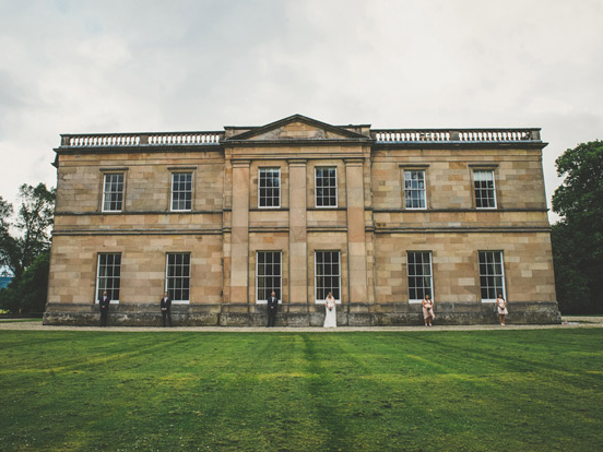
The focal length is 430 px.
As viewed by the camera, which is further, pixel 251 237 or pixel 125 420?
pixel 251 237

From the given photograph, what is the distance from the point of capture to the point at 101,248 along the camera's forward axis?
866 inches

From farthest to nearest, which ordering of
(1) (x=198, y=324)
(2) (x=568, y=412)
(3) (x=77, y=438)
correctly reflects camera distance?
(1) (x=198, y=324) → (2) (x=568, y=412) → (3) (x=77, y=438)

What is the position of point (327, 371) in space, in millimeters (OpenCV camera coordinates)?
(443, 2537, 7453)

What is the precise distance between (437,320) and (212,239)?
11820 mm

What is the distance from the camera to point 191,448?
369cm

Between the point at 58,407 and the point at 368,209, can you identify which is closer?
the point at 58,407

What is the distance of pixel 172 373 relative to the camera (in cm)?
713

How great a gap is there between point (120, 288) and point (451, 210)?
17.4m

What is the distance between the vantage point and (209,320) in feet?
68.6

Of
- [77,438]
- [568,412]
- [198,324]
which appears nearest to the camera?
[77,438]

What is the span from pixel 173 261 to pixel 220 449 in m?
19.2

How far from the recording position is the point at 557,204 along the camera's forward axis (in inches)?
1377

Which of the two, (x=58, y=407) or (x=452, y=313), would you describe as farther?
(x=452, y=313)

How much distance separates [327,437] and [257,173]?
18724 millimetres

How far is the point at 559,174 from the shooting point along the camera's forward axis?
117 feet

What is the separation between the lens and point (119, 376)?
691 centimetres

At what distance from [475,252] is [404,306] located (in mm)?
4597

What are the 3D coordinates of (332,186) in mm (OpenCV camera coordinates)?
(1584, -2041, 21945)

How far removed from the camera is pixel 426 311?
20143 mm

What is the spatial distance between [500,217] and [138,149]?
63.2ft

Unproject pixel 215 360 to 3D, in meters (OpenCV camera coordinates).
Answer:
(-1.74, 2.74, 8.63)

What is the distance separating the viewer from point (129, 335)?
14849mm
